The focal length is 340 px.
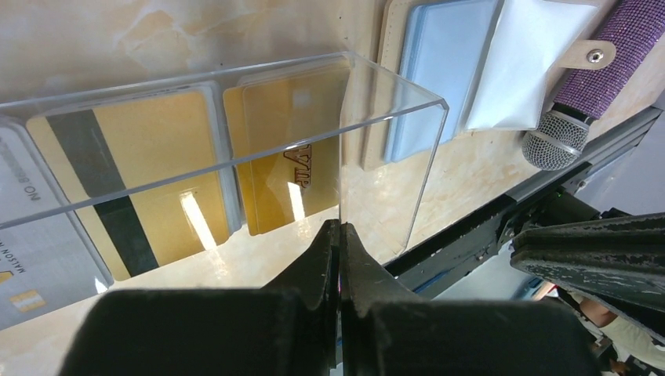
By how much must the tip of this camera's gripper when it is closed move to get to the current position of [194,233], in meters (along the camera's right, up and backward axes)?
(-0.070, -0.003, -0.017)

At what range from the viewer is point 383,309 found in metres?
0.032

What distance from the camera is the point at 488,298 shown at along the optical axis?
678 mm

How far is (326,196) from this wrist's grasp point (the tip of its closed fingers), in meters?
0.049

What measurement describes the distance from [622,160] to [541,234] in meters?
0.708

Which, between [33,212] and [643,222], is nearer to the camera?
[643,222]

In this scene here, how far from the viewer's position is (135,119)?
0.400 ft

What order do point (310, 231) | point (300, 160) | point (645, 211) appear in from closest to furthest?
point (300, 160) → point (310, 231) → point (645, 211)

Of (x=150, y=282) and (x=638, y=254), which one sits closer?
(x=638, y=254)

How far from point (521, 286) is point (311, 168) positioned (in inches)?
31.86

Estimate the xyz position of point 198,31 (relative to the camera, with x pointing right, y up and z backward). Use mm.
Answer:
(-52, 58, -126)

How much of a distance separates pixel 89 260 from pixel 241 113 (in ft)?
0.299

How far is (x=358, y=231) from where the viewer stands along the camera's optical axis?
273 millimetres

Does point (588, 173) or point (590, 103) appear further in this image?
point (588, 173)

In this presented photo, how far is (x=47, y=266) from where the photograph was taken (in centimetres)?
13.6

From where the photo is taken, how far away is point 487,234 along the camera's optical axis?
448mm

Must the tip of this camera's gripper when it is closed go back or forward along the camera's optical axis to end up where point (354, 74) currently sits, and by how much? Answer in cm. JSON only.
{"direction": "forward", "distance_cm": 2.0}

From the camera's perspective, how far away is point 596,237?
3.94 inches

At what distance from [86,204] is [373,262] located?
0.106m

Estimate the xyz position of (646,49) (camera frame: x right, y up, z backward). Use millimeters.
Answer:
(252, 113, -274)

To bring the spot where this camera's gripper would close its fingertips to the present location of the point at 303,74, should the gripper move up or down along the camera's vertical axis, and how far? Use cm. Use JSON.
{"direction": "up", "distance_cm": 7.1}

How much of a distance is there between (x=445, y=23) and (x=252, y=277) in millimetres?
196

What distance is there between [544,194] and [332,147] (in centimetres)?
41.6

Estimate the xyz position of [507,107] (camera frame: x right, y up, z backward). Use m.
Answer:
(0.124, 0.059, -0.247)

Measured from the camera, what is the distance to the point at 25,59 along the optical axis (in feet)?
0.342

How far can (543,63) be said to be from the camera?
230mm

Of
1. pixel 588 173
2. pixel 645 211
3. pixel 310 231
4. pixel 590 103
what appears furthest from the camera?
pixel 645 211
